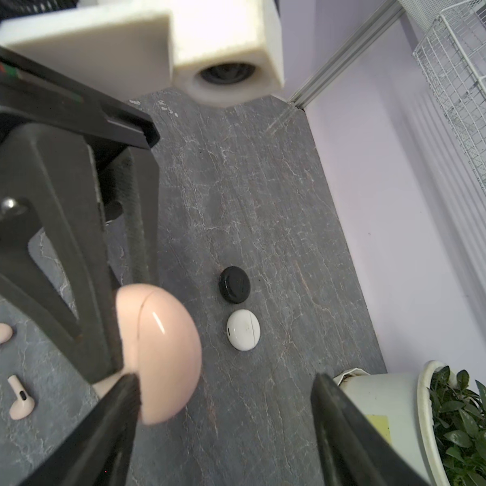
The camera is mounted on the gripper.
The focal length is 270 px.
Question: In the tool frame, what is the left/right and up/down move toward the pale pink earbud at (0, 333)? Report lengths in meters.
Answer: left 0.190 / down 0.083

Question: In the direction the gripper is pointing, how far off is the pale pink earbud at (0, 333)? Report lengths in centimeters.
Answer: 10.8

